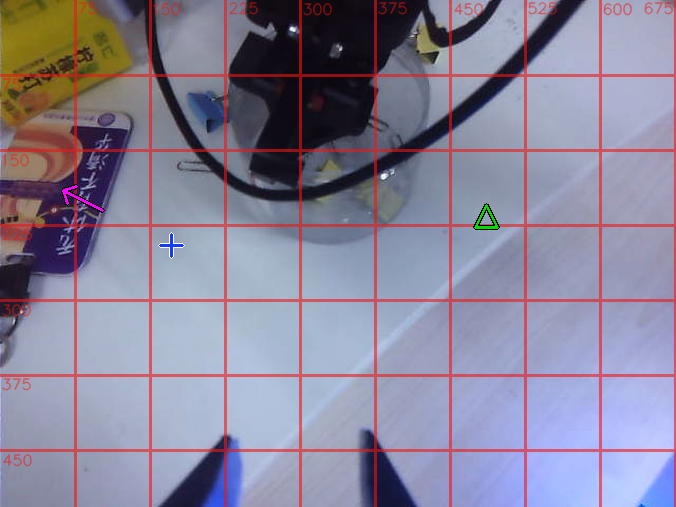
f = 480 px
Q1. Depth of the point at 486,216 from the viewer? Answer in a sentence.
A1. I'd say 27.9 centimetres.

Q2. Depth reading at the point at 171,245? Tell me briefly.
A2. Roughly 27.1 centimetres from the viewpoint.

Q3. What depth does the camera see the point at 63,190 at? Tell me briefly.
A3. Roughly 28.0 centimetres.

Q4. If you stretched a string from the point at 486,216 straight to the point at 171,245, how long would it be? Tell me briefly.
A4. 18.1 centimetres

